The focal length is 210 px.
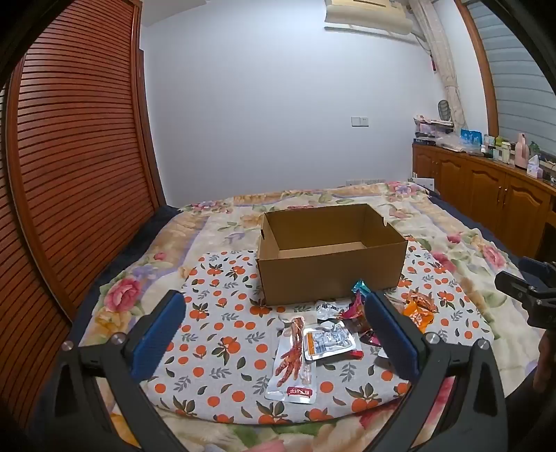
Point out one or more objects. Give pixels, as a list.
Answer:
- bed (468, 250)

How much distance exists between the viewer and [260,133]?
1.749 metres

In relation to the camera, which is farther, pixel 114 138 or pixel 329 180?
pixel 329 180

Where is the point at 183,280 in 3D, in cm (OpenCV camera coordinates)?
(-26.0, 13.9, 54.8)

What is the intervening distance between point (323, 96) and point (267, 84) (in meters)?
0.508

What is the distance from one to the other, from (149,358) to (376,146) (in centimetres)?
216.9

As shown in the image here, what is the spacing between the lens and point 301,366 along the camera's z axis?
0.285 meters

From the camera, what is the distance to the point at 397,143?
68.80 inches

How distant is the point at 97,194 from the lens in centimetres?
55.5

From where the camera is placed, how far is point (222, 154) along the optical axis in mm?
1821

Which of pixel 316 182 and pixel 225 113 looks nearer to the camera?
pixel 225 113

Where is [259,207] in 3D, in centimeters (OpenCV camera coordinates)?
(-8.5, -12.4, 110.1)

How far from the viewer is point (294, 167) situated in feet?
6.196

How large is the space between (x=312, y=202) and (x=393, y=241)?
2.182 feet

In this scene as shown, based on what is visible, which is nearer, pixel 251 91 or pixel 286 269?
pixel 286 269

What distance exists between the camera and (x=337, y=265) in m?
0.393

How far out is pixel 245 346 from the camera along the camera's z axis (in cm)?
35.0

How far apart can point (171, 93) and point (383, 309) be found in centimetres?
220.8
